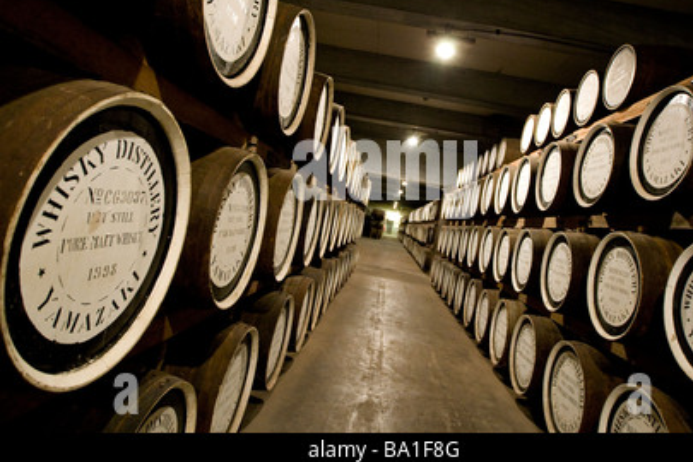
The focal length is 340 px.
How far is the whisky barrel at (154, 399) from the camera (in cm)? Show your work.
Endpoints: (106, 425), (196, 425)
Real span ≈ 31.1 cm
Apparent span = 196 - 106 = 90 px
Distance = focal length · real span / apparent span = 340 · 31.1 / 90 = 117.5 cm
